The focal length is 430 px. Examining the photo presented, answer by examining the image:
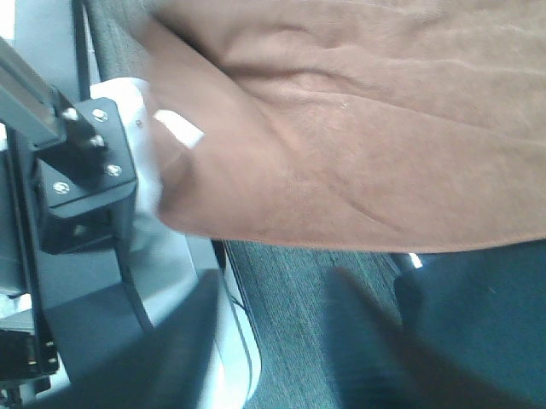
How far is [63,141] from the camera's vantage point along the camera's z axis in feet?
0.759

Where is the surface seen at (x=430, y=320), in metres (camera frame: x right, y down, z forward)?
(0.103, 0.086, 0.283)

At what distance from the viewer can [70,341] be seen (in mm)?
275

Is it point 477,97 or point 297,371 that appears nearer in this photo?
point 477,97

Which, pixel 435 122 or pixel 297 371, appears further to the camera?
pixel 297 371

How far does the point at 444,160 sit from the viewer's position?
308 millimetres

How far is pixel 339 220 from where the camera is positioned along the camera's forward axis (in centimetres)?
30.4

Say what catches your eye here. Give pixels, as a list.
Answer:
- small white tag (178,128)

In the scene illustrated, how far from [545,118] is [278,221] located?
8.17 inches

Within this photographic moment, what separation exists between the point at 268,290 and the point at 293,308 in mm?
62

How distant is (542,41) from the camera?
1.081ft

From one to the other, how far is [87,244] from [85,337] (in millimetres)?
60

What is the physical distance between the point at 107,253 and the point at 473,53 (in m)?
0.307

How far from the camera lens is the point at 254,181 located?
0.310 metres

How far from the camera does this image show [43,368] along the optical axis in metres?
0.263

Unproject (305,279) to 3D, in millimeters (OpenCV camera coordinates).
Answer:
(68, 187, 885)

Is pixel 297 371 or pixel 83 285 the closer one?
pixel 83 285

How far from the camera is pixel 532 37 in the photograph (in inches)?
13.04
